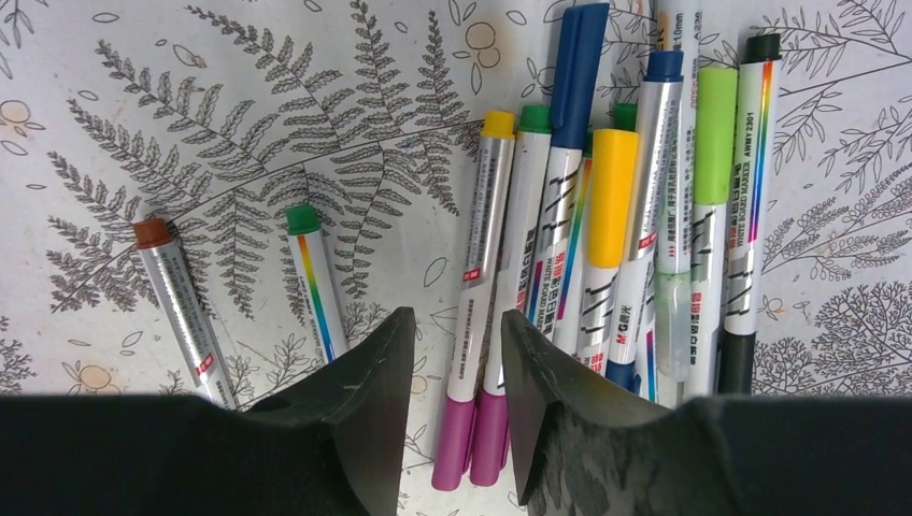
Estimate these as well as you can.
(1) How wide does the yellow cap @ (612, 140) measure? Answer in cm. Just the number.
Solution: 1.1
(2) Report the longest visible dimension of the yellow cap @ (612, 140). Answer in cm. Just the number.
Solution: 4.2
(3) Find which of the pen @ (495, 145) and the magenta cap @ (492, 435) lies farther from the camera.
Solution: magenta cap
